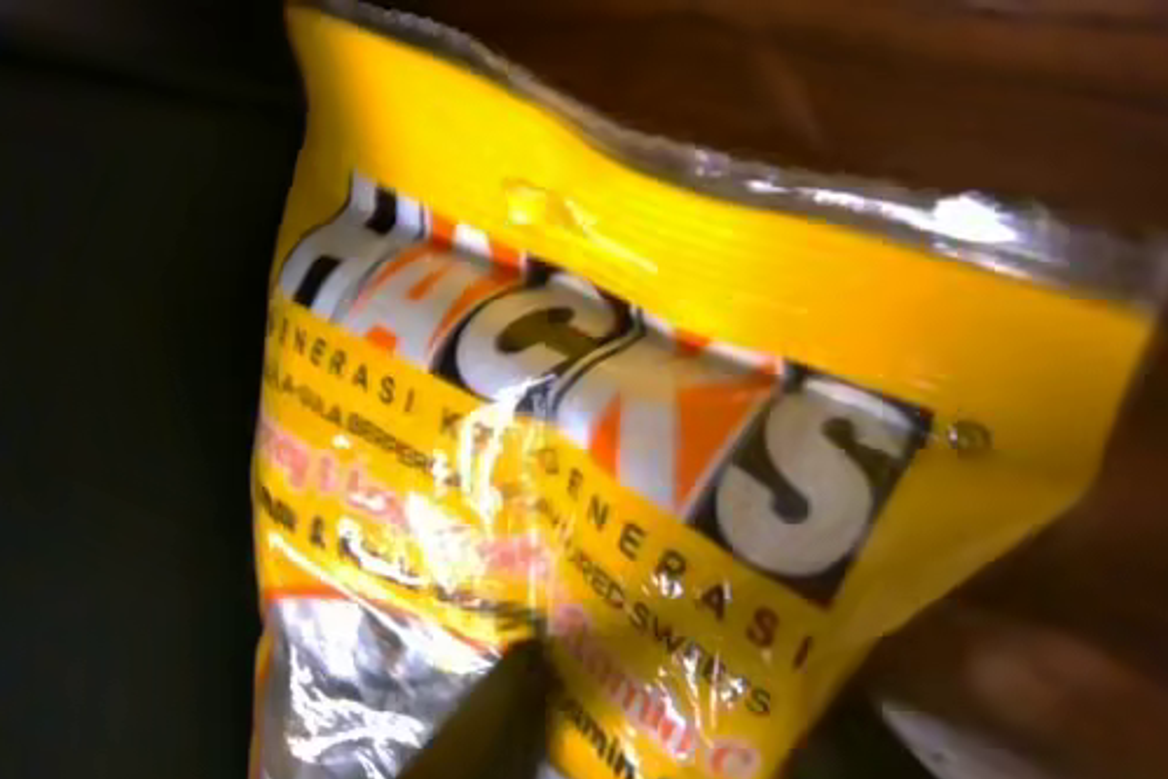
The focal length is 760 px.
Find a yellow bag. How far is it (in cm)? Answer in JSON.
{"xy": [691, 394], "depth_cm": 7.8}
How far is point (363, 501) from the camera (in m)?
0.093
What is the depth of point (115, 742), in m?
0.121
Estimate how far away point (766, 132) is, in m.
0.092
